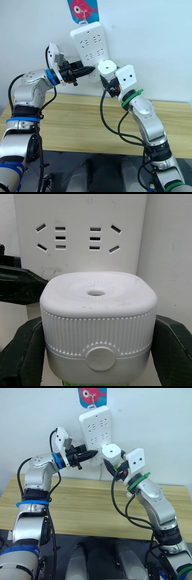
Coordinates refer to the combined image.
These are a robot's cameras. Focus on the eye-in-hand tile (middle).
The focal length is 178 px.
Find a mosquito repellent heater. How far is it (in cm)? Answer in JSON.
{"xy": [99, 318], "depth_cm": 7.0}
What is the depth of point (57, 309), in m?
0.073
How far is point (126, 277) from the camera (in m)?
0.103
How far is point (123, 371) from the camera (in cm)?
7.8
